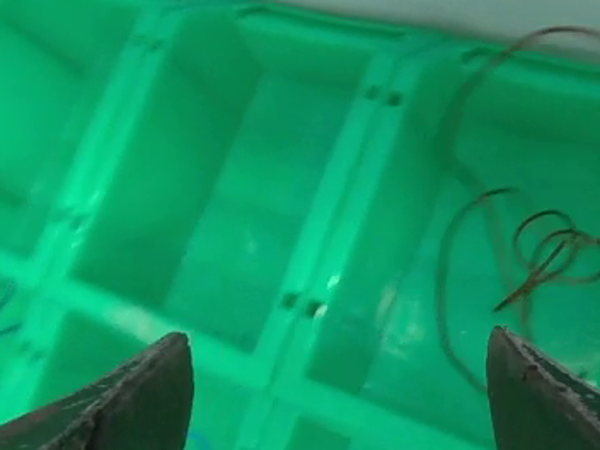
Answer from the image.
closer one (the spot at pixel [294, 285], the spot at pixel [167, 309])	spot at pixel [294, 285]
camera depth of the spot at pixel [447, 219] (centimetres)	32
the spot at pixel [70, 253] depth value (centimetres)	30
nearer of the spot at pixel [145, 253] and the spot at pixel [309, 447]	spot at pixel [309, 447]
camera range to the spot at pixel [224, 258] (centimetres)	36
